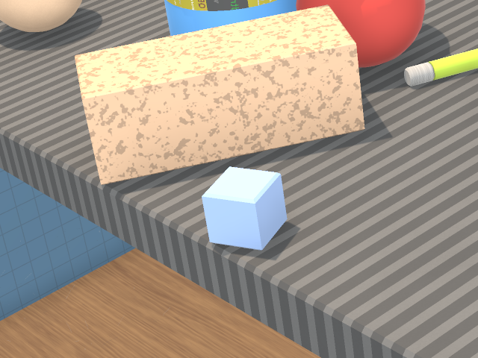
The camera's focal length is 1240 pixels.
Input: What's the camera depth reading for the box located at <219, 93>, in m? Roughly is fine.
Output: 0.60 meters
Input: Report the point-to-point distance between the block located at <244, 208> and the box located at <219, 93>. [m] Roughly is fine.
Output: 0.09 meters
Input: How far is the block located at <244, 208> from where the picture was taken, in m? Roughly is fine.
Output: 0.53 meters
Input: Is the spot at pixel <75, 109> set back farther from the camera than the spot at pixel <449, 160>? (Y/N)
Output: Y
